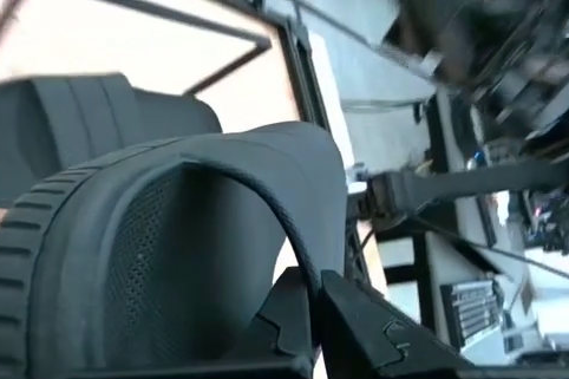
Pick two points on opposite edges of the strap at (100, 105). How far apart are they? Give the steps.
Physical span ≈ 6.7 cm
Edge pixels: (48, 124), (133, 94)
Apparent span = √((133 − 48)² + (124 − 94)²) = 90 px
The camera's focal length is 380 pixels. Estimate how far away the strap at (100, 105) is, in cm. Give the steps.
Distance = focal length × physical span ÷ apparent span = 380 × 6.7 ÷ 90 = 28.3 cm
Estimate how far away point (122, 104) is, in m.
0.299
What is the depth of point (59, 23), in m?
0.382
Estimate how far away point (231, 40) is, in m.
0.601
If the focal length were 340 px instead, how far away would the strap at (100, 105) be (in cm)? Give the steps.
Distance = focal length × physical span ÷ apparent span = 340 × 6.7 ÷ 90 = 25.3 cm
